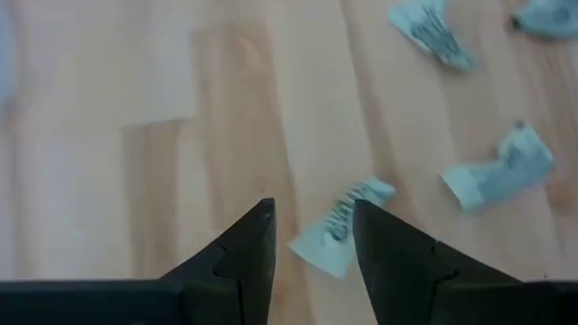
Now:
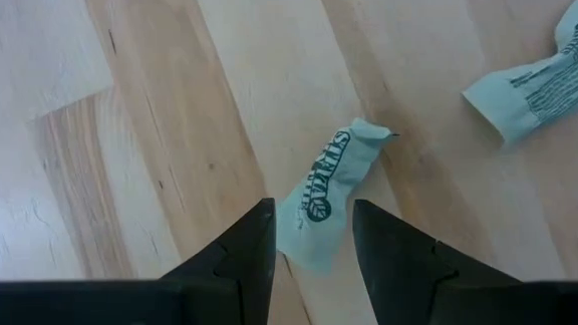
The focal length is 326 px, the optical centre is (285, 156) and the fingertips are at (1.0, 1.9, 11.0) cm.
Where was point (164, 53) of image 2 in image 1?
[242, 103]
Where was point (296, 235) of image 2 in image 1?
[320, 250]
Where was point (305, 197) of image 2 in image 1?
[330, 223]
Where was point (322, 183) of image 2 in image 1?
[344, 215]
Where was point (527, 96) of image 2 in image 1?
[478, 183]
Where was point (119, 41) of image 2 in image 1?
[210, 83]
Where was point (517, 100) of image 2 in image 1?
[472, 184]
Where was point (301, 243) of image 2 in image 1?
[324, 257]
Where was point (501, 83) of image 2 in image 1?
[464, 172]
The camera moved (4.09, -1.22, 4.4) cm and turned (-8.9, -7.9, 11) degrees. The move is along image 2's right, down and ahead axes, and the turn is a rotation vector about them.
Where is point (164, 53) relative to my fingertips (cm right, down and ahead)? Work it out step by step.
Same point in image 1: (242, 103)
Lens distortion: small
Without the rotation = (242, 103) rotated by (8.9, 7.9, -11) degrees = (272, 56)
Shift in x = 272 - 164 = 108 px
Pixels from centre = 272 - 285 = -13 px
Depth = (focal length · move right - pixels from centre · move ahead) / shift = (326 · 4.09 - (-13) · 4.4) / 108 = (1333.34 - (-57.2)) / 108 = 1390.54 / 108 = 12.9 cm
Right of the camera = (x - centre x) · depth / focal length = (164 - 285) · 12.9 / 326 = -4.8 cm
Down from the camera = (y - centre y) · depth / focal length = (53 - 156) · 12.9 / 326 = -4.1 cm
Offset = (right, down, depth) - fingertips = (-4.8, -4.1, 12.9) - (1.0, 1.9, 11.0) = (-5.8, -6.0, 1.9) cm
If I closed now, would that point be between the fingertips? no
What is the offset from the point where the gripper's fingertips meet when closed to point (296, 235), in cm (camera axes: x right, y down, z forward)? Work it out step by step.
Same point in image 1: (320, 250)
Lens distortion: small
Without the rotation = (320, 250) rotated by (8.9, 7.9, -11) degrees = (377, 187)
Shift in x = 377 - 296 = 81 px
Pixels from centre = 377 - 285 = 92 px
Depth = (focal length · move right - pixels from centre · move ahead) / shift = (326 · 4.09 - 92 · 4.4) / 81 = (1333.34 - 404.8) / 81 = 928.54 / 81 = 11.5 cm
Right of the camera = (x - centre x) · depth / focal length = (296 - 285) · 11.5 / 326 = 0.4 cm
Down from the camera = (y - centre y) · depth / focal length = (235 - 156) · 11.5 / 326 = 2.8 cm
Offset = (right, down, depth) - fingertips = (0.4, 2.8, 11.5) - (1.0, 1.9, 11.0) = (-0.6, 0.9, 0.5) cm
If I closed now, would that point be between the fingertips? yes
